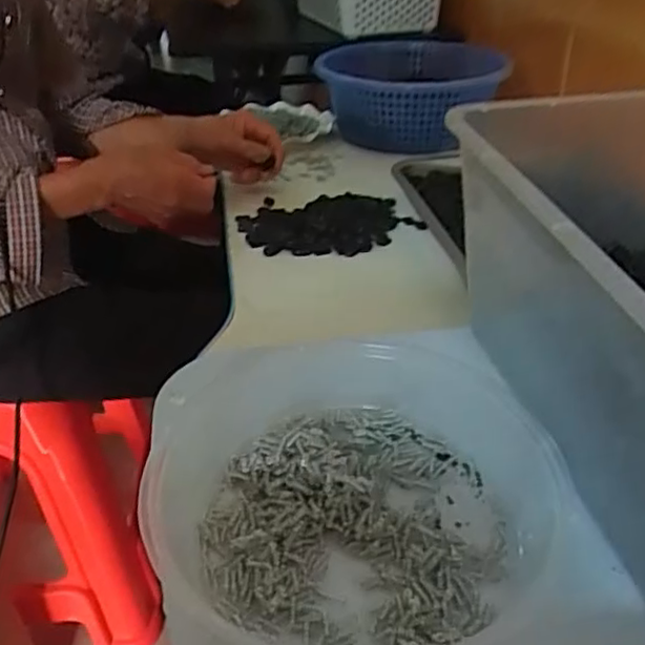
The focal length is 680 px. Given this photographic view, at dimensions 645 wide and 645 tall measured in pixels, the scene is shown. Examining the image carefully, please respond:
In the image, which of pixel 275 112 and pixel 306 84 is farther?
pixel 306 84

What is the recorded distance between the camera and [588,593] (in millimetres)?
308

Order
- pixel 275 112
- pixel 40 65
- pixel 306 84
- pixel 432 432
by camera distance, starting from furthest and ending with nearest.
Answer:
pixel 306 84 > pixel 275 112 > pixel 40 65 > pixel 432 432

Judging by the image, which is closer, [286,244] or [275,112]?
[286,244]

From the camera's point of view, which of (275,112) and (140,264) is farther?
(275,112)

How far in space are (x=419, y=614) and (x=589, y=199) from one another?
1.019 ft

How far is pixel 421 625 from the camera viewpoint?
288mm

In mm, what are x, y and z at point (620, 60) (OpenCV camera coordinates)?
(496, -437, 1130)

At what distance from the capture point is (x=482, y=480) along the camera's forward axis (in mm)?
359

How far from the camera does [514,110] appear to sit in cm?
40.4

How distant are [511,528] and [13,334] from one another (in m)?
0.60

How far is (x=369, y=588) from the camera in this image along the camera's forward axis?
1.012 ft

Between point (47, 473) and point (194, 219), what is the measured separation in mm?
394

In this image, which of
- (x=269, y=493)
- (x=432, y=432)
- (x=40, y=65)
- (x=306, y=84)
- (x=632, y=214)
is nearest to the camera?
(x=269, y=493)

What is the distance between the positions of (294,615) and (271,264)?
484mm

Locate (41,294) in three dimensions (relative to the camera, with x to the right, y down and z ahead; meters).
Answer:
(-0.314, -0.031, 0.756)

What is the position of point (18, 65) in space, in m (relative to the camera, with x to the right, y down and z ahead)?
(-0.356, -0.301, 0.793)

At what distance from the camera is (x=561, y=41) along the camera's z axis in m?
1.06

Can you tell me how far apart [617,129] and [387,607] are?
323 mm

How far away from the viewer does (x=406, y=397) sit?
1.324 feet

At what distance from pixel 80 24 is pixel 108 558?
987 mm

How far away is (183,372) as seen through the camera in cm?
42.4

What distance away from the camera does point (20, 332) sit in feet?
2.46
